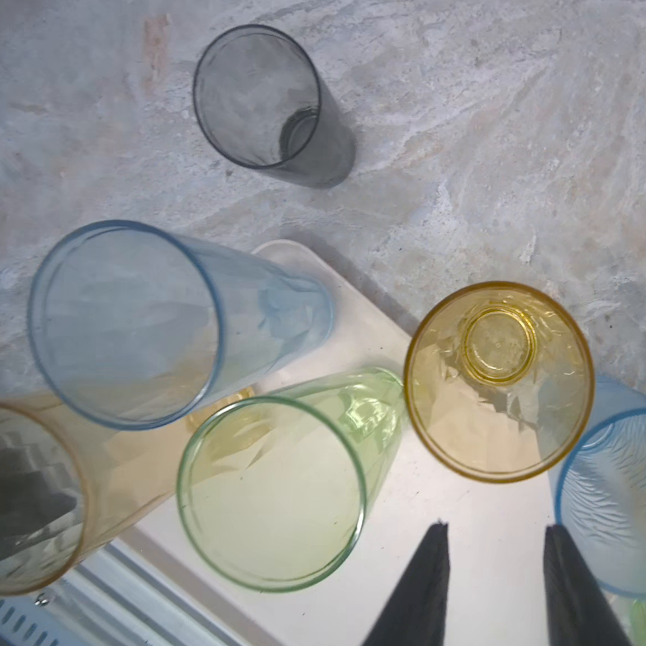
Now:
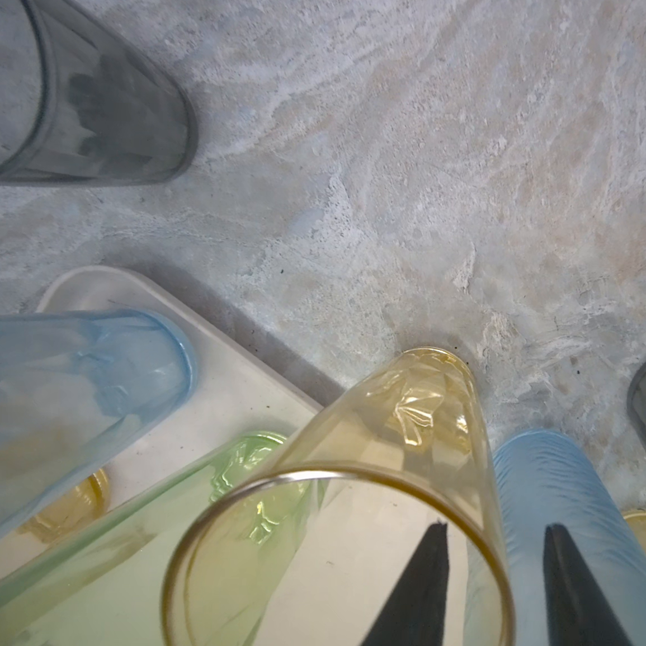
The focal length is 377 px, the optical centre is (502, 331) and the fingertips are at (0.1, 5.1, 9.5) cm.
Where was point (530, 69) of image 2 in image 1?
[575, 115]
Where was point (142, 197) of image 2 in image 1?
[312, 197]
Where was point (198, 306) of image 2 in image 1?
[341, 272]
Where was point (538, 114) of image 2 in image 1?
[581, 144]
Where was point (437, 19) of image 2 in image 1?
[515, 86]
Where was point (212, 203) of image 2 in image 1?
[358, 202]
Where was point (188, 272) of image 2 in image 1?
[335, 249]
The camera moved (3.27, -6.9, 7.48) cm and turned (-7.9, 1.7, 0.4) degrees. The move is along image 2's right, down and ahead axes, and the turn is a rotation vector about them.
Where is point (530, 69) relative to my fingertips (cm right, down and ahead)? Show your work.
Match in image 1: (575, 115)
Lens distortion: small
With the camera's turn undone = (575, 115) rotated by (7.9, -1.7, -0.4) degrees = (568, 40)
Parallax in x = 568 - 530 = 38 px
Pixels from centre = 568 - 502 = 66 px
Depth = (focal length × move right - pixels from centre × move ahead) / parallax = (377 × 3.27 - 66 × 7.48) / 38 = (1232.79 - 493.68) / 38 = 739.11 / 38 = 19.5 cm
Right of the camera ≈ 1.5 cm
Down from the camera ≈ -12.7 cm
Offset = (right, down, depth) - fingertips = (1.5, -12.7, 19.5) - (0.1, 5.1, 9.5) = (1.4, -17.8, 10.0) cm
If I closed now, would that point be between the fingertips? no
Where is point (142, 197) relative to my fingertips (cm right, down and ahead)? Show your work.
Match in image 1: (312, 197)
Lens distortion: small
With the camera's turn undone = (312, 197) rotated by (7.9, -1.7, -0.4) degrees = (284, 134)
Parallax in x = 284 - 142 = 142 px
Pixels from centre = 284 - 502 = -218 px
Depth = (focal length × move right - pixels from centre × move ahead) / parallax = (377 × 3.27 - (-218) × 7.48) / 142 = (1232.79 - (-1630.64)) / 142 = 2863.43 / 142 = 20.2 cm
Right of the camera ≈ -19.3 cm
Down from the camera ≈ -6.7 cm
Offset = (right, down, depth) - fingertips = (-19.3, -6.7, 20.2) - (0.1, 5.1, 9.5) = (-19.4, -11.8, 10.7) cm
If I closed now, would that point be between the fingertips? no
